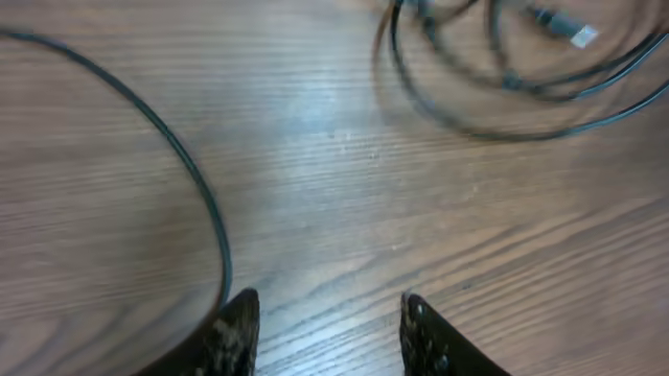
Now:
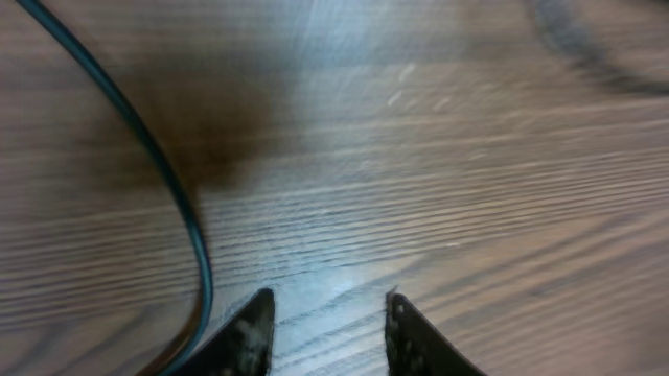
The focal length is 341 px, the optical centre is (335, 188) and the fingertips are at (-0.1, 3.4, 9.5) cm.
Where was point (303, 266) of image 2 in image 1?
[290, 263]
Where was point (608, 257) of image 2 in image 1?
[518, 257]
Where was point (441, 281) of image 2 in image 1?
[390, 276]
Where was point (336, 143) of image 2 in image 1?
[309, 178]
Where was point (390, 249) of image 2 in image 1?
[350, 250]
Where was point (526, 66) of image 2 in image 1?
[425, 126]
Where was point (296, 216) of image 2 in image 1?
[284, 228]
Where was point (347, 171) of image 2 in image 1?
[317, 196]
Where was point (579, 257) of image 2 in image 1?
[495, 257]
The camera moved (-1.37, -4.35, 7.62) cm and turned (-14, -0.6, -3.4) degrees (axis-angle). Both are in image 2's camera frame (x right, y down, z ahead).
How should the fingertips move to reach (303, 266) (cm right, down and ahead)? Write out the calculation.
Match in image 1: (290, 263)
Lens distortion: small
Without the rotation = (290, 263) rotated by (14, 0.6, 3.4) degrees = (293, 176)
Shift in y = 176 - 266 = -90 px
Pixels from centre = 176 - 188 = -12 px
Depth = (focal length * move down - pixels from centre * move ahead) / shift = (341 * (-4.35) - (-12) * 7.62) / (-90) = (-1483.35 - (-91.44)) / (-90) = -1391.91 / (-90) = 15.5 cm
Right of the camera = (x - centre x) * depth / focal length = (303 - 335) * 15.5 / 341 = -1.5 cm
Down from the camera = (y - centre y) * depth / focal length = (266 - 188) * 15.5 / 341 = 3.5 cm
From the fingertips = (right, down, depth) - fingertips = (-1.5, 3.5, 15.5) - (-0.1, 3.4, 9.5) = (-1.4, 0.1, 6.0) cm
Would closing now pinch that exact spot? no
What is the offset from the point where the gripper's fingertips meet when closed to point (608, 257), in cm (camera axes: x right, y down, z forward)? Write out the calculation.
Match in image 1: (518, 257)
Lens distortion: small
Without the rotation = (518, 257) rotated by (14, 0.6, 3.4) degrees = (517, 184)
Shift in x = 517 - 608 = -91 px
Pixels from centre = 517 - 335 = 182 px
Depth = (focal length * move right - pixels from centre * move ahead) / shift = (341 * (-1.37) - 182 * 7.62) / (-91) = (-467.17 - 1386.84) / (-91) = -1854.01 / (-91) = 20.4 cm
Right of the camera ~ 16.6 cm
Down from the camera ~ 4.2 cm
From the fingertips = (right, down, depth) - fingertips = (16.6, 4.2, 20.4) - (-0.1, 3.4, 9.5) = (16.7, 0.8, 10.9) cm
Would closing now pinch that exact spot? no
